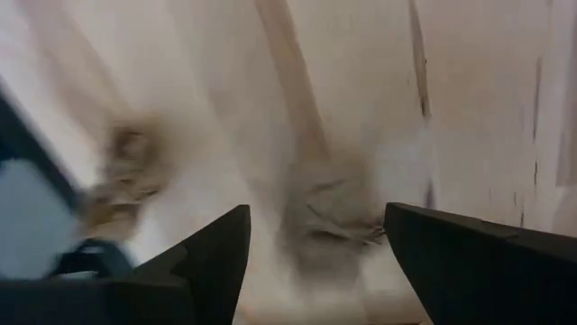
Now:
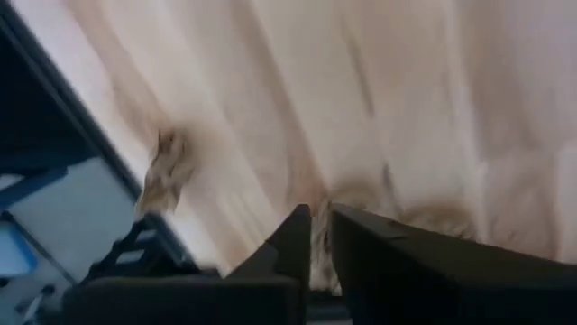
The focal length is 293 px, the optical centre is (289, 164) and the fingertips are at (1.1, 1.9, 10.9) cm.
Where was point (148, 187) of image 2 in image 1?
[92, 207]
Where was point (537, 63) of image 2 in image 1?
out of view
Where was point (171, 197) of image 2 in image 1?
[127, 220]
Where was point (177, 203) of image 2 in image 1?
[136, 228]
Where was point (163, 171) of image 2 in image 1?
[117, 185]
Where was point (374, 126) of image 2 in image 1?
[425, 135]
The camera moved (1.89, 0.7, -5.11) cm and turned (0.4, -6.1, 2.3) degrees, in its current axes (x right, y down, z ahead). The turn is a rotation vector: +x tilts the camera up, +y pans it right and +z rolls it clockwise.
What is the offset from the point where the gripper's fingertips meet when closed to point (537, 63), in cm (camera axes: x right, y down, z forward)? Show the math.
Same point in image 1: out of view, so can't triangulate
Estimated depth ≈ 13.2 cm
Right of the camera = (x - centre x) * depth / focal length = (537 - 289) * 13.2 / 293 = 11.2 cm
Down from the camera = (y - centre y) * depth / focal length = (63 - 164) * 13.2 / 293 = -4.6 cm
Offset = (right, down, depth) - fingertips = (11.2, -4.6, 13.2) - (1.1, 1.9, 10.9) = (10.1, -6.5, 2.3) cm
Is that point where the fingertips would close? no
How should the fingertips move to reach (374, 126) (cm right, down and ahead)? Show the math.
Same point in image 1: (425, 135)
Lens distortion: small
With the camera's turn undone = (425, 135) rotated by (-0.4, 6.1, -2.3) degrees = (464, 129)
Shift in x = 464 - 374 = 90 px
Pixels from centre = 464 - 289 = 175 px
Depth = (focal length * move right - pixels from centre * move ahead) / shift = (293 * 1.89 - 175 * (-5.11)) / 90 = (553.77 - (-894.25)) / 90 = 1448.02 / 90 = 16.1 cm
Right of the camera = (x - centre x) * depth / focal length = (374 - 289) * 16.1 / 293 = 4.7 cm
Down from the camera = (y - centre y) * depth / focal length = (126 - 164) * 16.1 / 293 = -2.1 cm
Offset = (right, down, depth) - fingertips = (4.7, -2.1, 16.1) - (1.1, 1.9, 10.9) = (3.6, -4.0, 5.2) cm
Is that point where the fingertips would close? no
